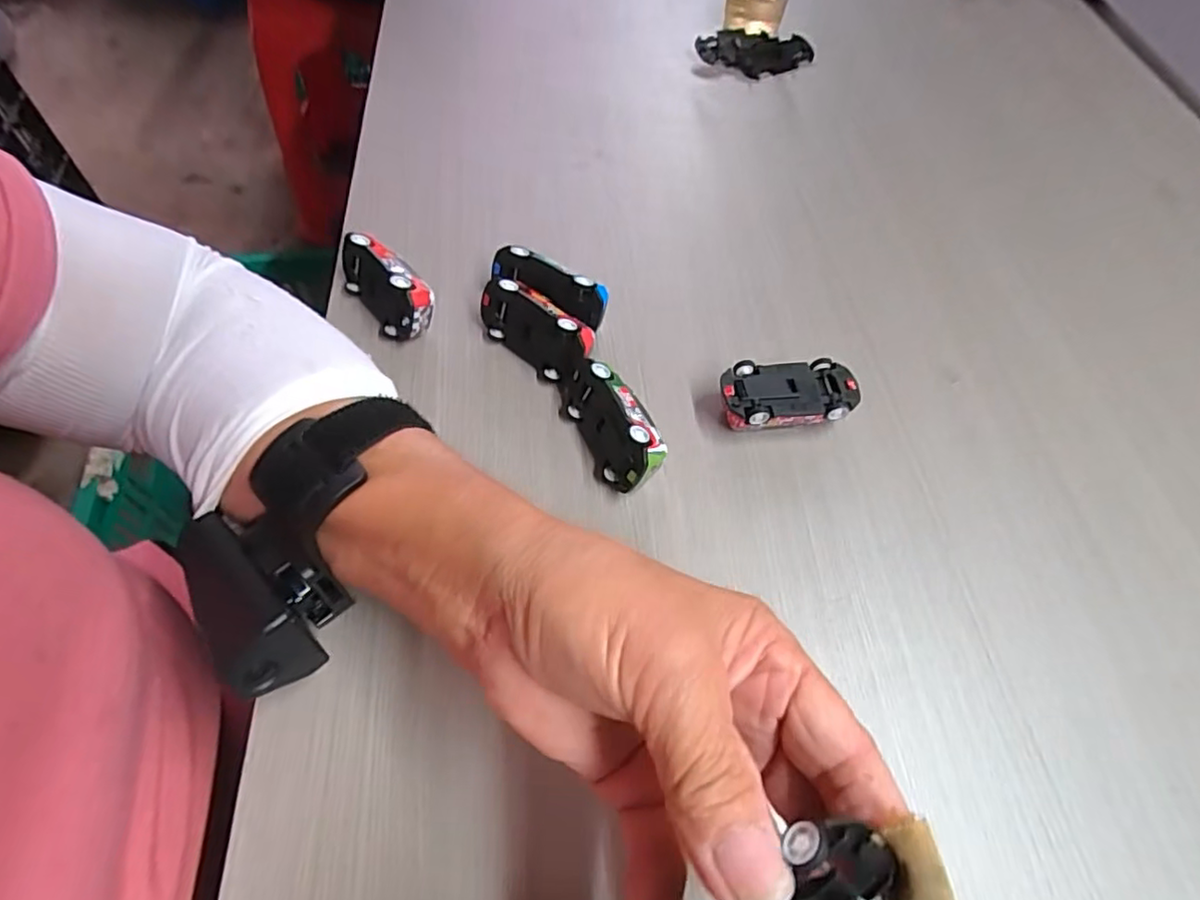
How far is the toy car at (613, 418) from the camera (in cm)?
28.3
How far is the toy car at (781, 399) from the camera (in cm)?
30.0
